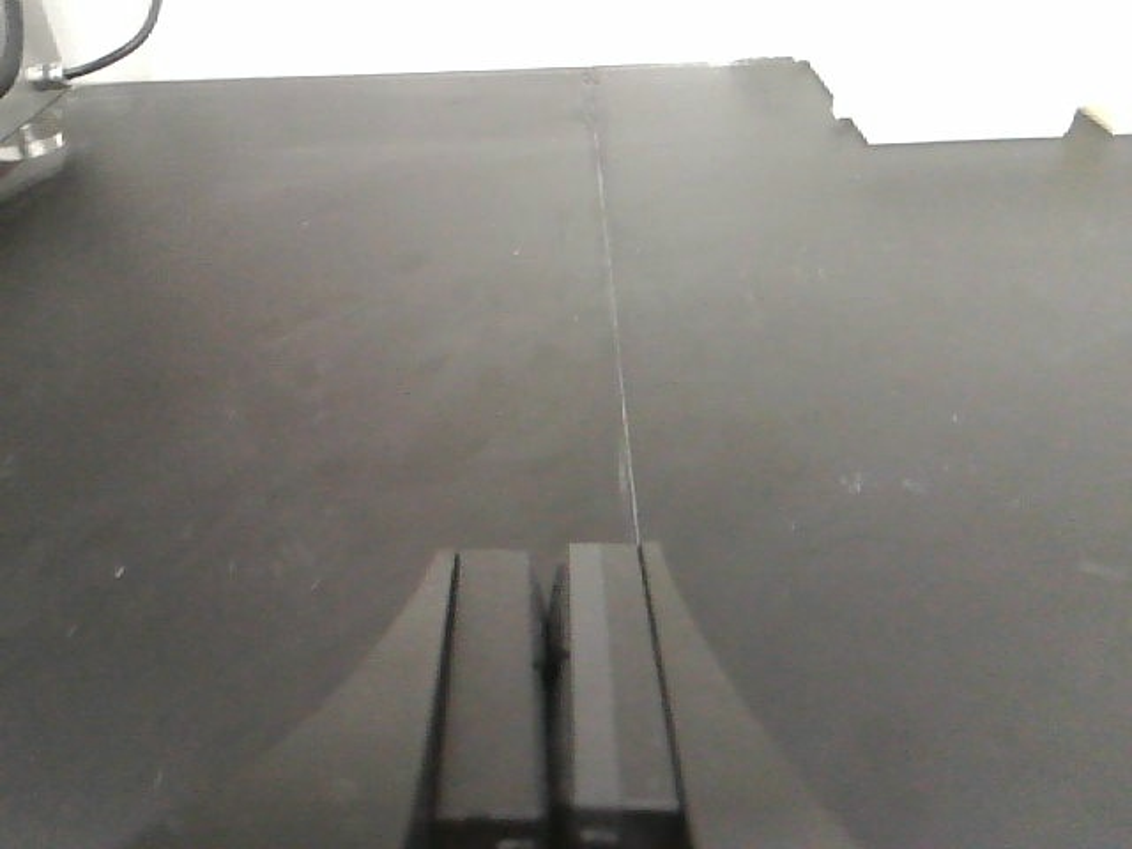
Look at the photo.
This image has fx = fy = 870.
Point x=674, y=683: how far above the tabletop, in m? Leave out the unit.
0.153

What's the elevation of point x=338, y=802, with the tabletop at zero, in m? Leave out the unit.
0.163

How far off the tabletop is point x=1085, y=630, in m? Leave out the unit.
0.000

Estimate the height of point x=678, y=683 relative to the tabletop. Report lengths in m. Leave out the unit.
0.152

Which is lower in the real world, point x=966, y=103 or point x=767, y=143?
point x=767, y=143

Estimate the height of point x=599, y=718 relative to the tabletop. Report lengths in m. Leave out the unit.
0.154

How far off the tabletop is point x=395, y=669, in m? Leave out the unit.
0.154

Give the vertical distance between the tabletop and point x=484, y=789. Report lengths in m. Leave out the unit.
0.156

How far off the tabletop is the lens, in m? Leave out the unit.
0.228

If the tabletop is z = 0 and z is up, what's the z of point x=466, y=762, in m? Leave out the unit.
0.154

